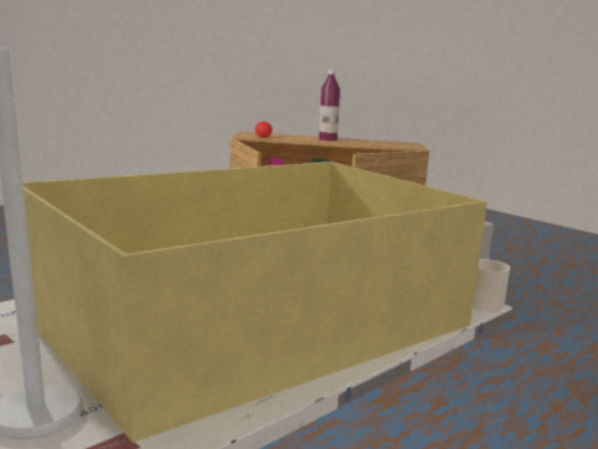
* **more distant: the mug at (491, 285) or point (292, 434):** Point (292, 434)
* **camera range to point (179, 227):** 1126 millimetres
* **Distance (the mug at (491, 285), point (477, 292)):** 30 millimetres
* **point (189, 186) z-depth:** 1120 millimetres
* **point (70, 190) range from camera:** 1002 millimetres
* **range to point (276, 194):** 1235 millimetres
